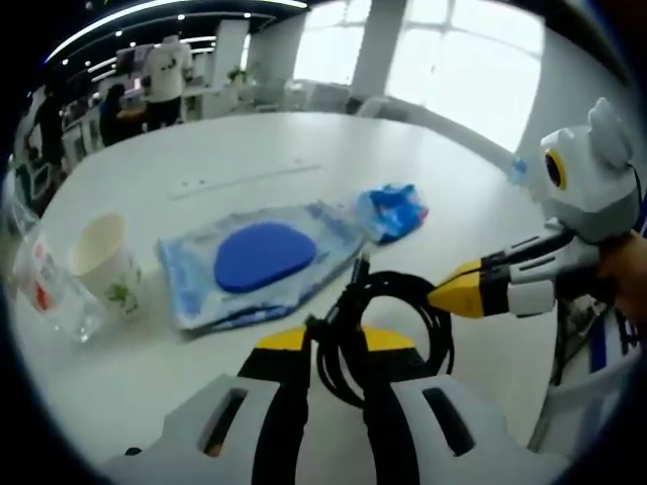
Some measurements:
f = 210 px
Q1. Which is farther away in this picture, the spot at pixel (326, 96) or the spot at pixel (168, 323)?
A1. the spot at pixel (326, 96)

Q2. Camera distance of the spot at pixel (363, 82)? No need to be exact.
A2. ~8 feet

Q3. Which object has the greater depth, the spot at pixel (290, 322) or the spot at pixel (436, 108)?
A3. the spot at pixel (436, 108)

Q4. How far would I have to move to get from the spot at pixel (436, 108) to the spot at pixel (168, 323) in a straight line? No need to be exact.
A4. ~9 feet

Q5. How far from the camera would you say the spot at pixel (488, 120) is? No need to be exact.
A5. ~5 feet

